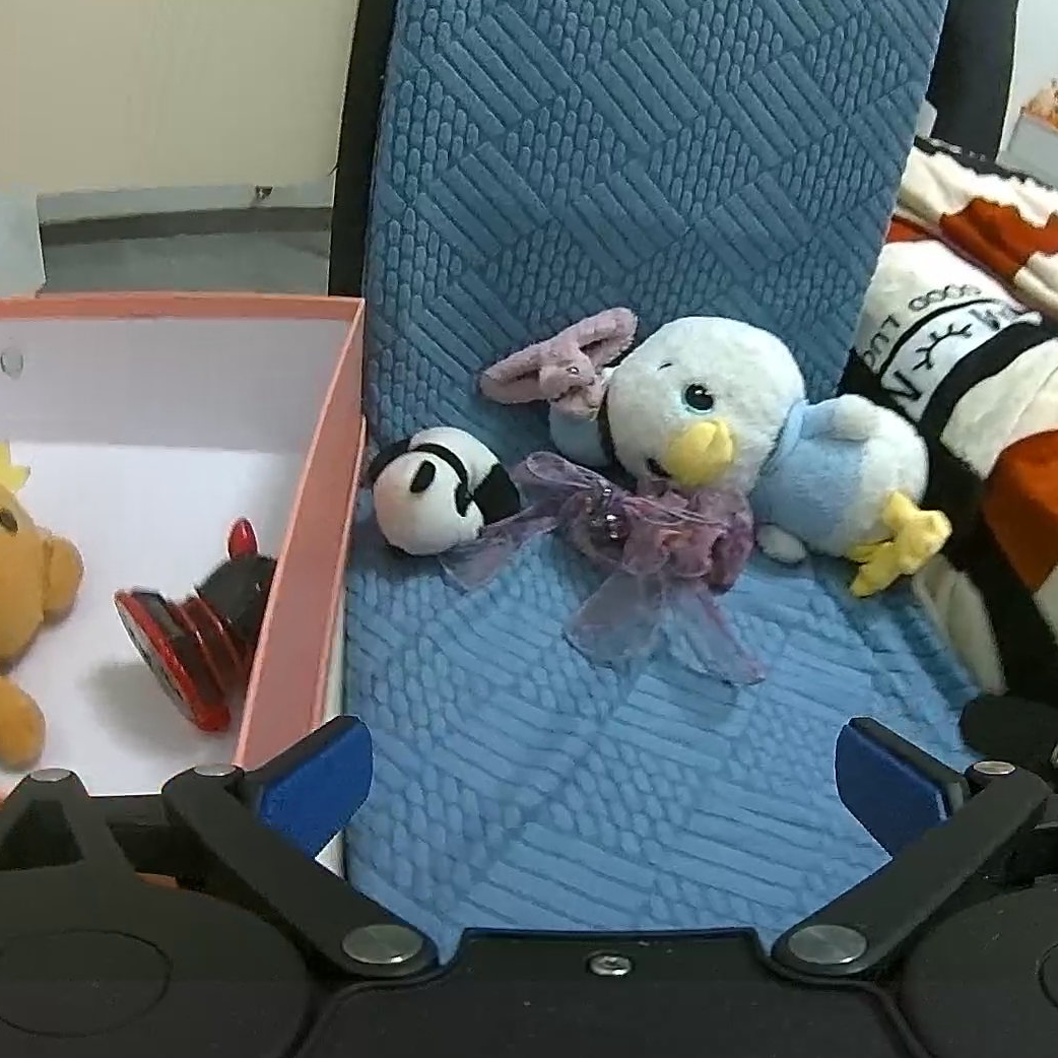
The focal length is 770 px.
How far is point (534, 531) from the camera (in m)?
0.494
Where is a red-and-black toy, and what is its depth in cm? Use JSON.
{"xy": [197, 645], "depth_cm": 30.8}
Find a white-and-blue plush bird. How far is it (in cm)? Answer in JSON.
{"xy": [705, 406], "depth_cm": 48.9}
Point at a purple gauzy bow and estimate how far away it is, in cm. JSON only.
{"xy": [671, 548], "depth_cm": 43.5}
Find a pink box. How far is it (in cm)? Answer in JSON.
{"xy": [157, 420], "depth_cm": 47.3}
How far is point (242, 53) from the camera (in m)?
0.371
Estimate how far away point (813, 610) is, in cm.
51.2
